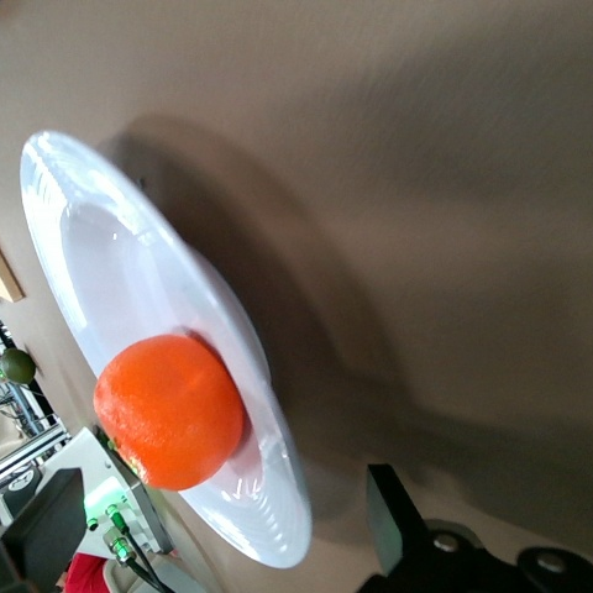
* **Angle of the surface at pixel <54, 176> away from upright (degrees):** 69
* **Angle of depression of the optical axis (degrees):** 34
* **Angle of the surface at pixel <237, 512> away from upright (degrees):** 59
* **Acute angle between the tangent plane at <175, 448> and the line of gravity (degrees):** 35
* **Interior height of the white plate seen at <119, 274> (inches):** 1.2
